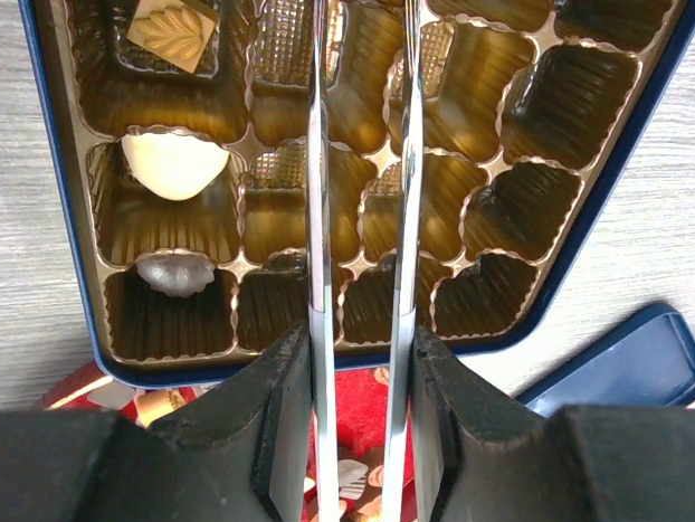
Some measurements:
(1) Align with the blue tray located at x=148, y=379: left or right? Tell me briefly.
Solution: left
